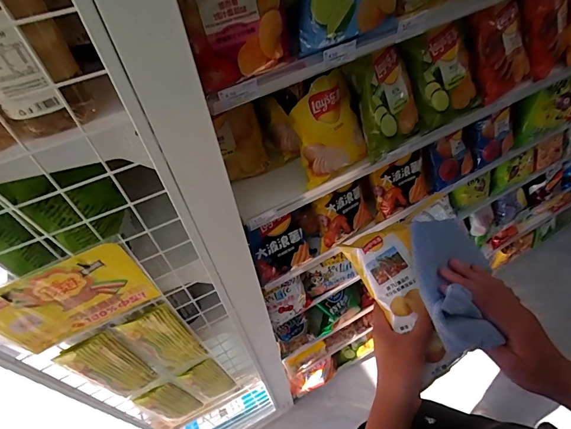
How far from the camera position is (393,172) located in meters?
0.789

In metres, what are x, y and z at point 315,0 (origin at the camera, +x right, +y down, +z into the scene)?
(0.035, -0.249, 0.418)

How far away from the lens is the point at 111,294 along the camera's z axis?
0.498 meters

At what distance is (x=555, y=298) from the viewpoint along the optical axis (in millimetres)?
1627

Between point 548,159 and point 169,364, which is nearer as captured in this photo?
point 169,364

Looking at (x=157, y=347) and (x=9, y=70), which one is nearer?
(x=9, y=70)

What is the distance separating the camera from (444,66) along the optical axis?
2.102 feet

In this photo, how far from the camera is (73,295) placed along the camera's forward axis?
0.468 m

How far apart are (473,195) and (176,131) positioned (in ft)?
3.029

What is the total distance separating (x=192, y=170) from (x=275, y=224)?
303 mm

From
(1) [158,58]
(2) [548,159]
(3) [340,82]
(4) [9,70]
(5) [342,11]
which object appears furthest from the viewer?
(2) [548,159]

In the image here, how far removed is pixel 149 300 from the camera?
54.4 cm

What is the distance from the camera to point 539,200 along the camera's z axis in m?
1.268

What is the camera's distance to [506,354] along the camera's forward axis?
1.263 ft

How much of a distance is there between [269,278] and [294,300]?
17.3 cm

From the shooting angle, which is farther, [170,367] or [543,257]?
[543,257]

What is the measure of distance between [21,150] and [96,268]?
0.573 ft

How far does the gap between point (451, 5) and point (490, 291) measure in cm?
41.9

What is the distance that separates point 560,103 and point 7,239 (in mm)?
1150

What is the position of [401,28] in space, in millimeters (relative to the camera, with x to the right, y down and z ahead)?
(166, -265, 508)

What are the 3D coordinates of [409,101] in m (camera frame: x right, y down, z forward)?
(0.224, -0.205, 0.642)

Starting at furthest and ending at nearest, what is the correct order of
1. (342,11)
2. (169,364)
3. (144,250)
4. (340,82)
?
(169,364)
(340,82)
(144,250)
(342,11)

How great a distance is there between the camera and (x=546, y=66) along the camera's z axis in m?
0.731
